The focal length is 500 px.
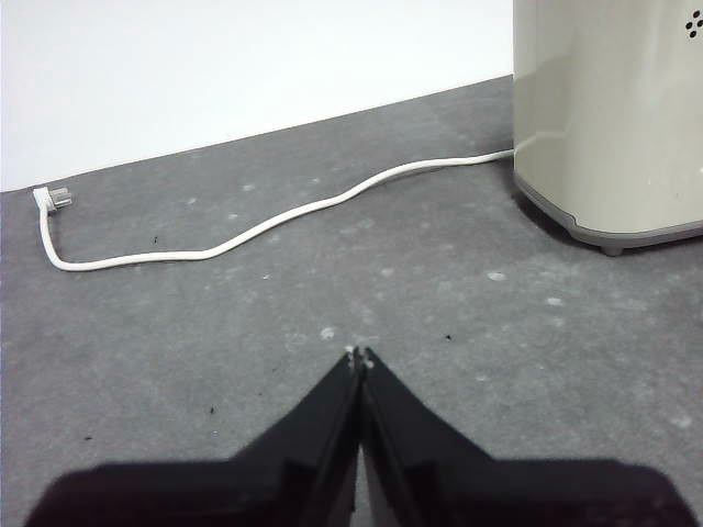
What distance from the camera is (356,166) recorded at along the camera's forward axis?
1.852 feet

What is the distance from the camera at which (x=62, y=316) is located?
15.93 inches

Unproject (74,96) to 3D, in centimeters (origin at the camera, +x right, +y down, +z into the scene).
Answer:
(-37.4, -22.1, 65.7)

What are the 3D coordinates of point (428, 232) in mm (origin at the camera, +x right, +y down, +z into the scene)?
(58, -27, 416)

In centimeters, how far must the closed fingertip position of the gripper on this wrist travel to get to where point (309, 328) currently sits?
21.7

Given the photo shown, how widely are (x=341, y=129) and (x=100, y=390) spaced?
1.553 feet

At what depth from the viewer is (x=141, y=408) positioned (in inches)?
11.90

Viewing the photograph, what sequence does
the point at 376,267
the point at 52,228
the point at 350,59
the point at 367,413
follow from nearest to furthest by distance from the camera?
the point at 367,413 < the point at 376,267 < the point at 52,228 < the point at 350,59

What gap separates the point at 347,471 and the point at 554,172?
29.9 cm

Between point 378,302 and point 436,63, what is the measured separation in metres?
0.53

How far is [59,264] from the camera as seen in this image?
473mm

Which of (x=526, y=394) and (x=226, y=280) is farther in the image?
(x=226, y=280)

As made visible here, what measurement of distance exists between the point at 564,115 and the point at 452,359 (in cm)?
17.0

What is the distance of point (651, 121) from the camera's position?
28.4 cm

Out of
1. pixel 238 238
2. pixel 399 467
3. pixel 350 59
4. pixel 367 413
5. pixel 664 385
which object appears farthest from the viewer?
pixel 350 59

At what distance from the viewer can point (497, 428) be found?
0.811 ft

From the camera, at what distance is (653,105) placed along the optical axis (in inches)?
10.98

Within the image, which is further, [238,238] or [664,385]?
[238,238]

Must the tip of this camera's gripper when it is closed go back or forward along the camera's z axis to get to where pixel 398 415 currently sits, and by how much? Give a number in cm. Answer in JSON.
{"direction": "back", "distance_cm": 3.0}

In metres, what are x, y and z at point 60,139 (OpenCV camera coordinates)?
(-0.406, -0.169, 0.681)

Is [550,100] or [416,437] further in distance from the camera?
[550,100]

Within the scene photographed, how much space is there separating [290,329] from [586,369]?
183 mm

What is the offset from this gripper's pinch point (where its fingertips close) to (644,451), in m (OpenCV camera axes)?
(0.126, 0.054, 0.101)

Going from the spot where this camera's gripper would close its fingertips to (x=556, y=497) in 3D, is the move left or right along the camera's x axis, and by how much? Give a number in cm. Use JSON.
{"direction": "right", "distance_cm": 2.0}

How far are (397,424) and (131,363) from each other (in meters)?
0.30

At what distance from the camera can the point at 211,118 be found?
2.333ft

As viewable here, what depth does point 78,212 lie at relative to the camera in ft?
1.94
